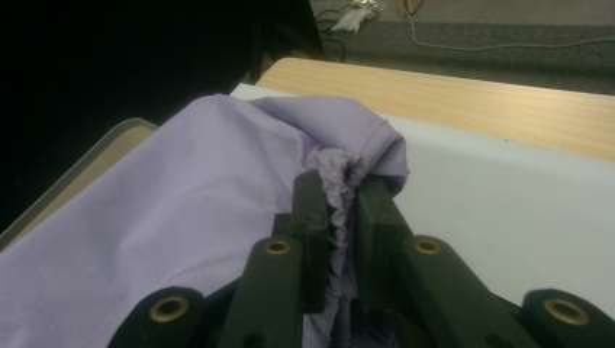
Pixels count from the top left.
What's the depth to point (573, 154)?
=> Around 276 millimetres
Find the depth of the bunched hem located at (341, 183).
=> Around 92 millimetres
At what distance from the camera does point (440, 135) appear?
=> Around 336 millimetres
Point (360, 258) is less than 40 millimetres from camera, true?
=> Nope
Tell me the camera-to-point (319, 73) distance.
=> Around 512 millimetres
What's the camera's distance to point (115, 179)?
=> Around 181 millimetres
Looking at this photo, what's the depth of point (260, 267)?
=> Around 64 millimetres
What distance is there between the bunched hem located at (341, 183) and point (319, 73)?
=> Around 452 millimetres
